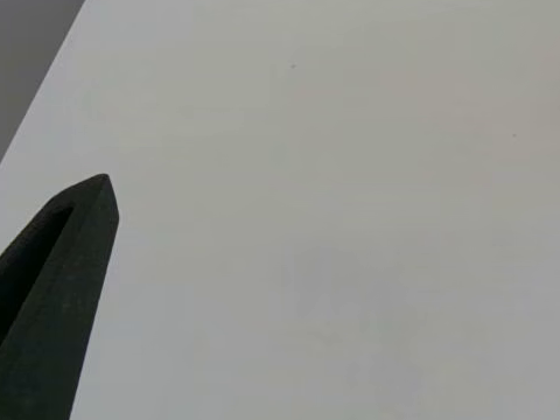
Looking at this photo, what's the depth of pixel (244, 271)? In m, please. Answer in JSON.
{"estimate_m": 0.399}
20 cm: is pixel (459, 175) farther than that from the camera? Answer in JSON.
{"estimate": true}
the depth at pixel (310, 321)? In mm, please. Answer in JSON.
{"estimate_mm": 367}
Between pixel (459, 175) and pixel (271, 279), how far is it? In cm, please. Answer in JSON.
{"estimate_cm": 12.5}
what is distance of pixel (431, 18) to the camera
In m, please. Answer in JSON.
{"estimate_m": 0.555}
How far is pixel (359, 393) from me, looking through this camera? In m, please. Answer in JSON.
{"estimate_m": 0.332}
